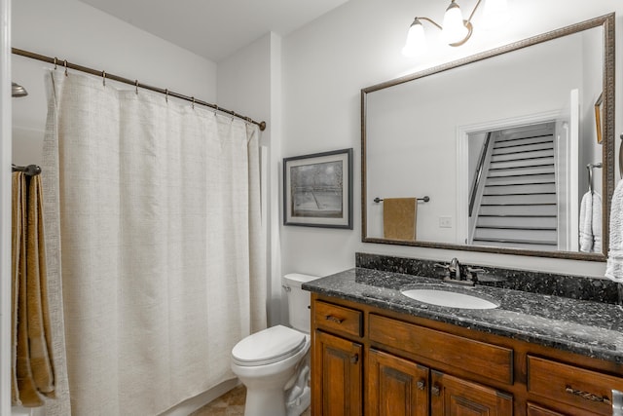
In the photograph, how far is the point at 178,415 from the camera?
74.9 inches

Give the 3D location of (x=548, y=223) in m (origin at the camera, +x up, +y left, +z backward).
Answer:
(-0.07, -1.05, -1.38)

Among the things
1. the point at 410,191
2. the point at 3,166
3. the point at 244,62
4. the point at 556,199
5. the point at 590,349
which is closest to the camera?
the point at 3,166

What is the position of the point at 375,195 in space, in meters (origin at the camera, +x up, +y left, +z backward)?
(0.08, -0.39, -1.90)

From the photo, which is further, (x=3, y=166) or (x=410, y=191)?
(x=410, y=191)

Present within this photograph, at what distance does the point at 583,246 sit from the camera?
50.8 inches

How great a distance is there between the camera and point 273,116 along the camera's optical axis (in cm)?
235

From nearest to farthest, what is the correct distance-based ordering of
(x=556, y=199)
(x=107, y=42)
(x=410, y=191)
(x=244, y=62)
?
1. (x=556, y=199)
2. (x=410, y=191)
3. (x=107, y=42)
4. (x=244, y=62)

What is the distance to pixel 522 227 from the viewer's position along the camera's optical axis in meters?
1.45

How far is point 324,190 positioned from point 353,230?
35cm

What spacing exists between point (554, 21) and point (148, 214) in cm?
215

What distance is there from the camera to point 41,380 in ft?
3.46

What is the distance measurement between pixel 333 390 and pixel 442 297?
0.68m

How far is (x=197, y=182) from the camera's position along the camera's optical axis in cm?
193

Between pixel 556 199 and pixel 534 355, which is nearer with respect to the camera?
pixel 534 355

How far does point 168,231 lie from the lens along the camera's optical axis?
1.79 metres

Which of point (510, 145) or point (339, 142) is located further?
point (339, 142)

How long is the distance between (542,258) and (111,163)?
209 cm

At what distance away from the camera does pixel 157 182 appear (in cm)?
173

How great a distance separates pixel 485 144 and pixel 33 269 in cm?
194

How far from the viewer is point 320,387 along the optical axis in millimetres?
1522

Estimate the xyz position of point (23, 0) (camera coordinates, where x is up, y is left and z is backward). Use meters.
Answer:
(1.16, 1.61, -1.75)

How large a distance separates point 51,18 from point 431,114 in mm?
2283
